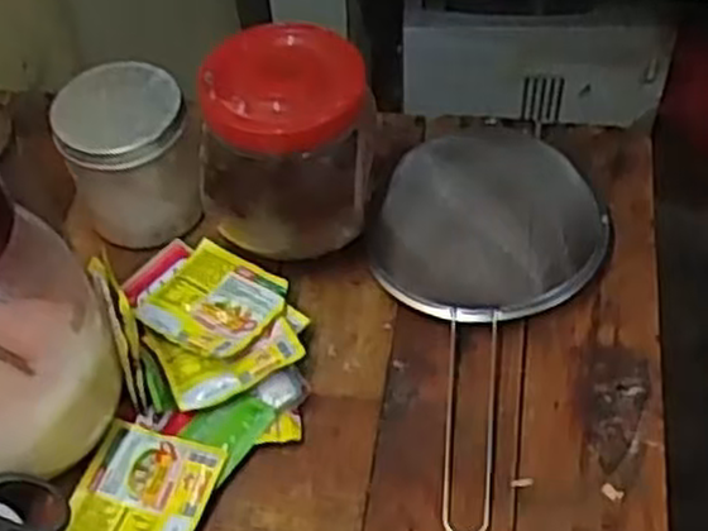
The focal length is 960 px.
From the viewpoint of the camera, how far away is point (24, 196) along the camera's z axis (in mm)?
650

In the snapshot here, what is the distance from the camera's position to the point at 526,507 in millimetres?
553

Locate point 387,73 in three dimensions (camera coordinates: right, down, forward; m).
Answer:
(0.058, -0.334, 1.669)

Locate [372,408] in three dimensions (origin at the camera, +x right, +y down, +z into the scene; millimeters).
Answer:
(11, 90, 601)

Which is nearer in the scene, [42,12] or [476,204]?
[476,204]

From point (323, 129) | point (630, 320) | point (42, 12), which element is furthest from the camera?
point (42, 12)

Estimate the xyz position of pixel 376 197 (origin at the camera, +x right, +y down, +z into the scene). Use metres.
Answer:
(0.016, -0.049, 0.700)

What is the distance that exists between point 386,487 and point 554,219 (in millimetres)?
222

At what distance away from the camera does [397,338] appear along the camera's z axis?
2.075 feet

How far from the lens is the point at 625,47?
157.8cm

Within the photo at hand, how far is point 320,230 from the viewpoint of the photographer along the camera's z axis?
624mm

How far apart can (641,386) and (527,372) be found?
70 millimetres

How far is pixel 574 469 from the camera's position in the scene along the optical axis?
56.8cm

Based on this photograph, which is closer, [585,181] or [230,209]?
[230,209]

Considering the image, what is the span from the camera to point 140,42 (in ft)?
4.650

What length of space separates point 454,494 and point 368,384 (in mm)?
91

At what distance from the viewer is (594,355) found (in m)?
0.617

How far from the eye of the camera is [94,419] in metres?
0.565

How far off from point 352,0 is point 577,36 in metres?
0.376

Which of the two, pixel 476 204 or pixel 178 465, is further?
pixel 476 204

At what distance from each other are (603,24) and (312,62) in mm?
1050

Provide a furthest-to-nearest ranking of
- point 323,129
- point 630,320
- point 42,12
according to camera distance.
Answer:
point 42,12
point 630,320
point 323,129

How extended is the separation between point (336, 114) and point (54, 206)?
0.229 meters
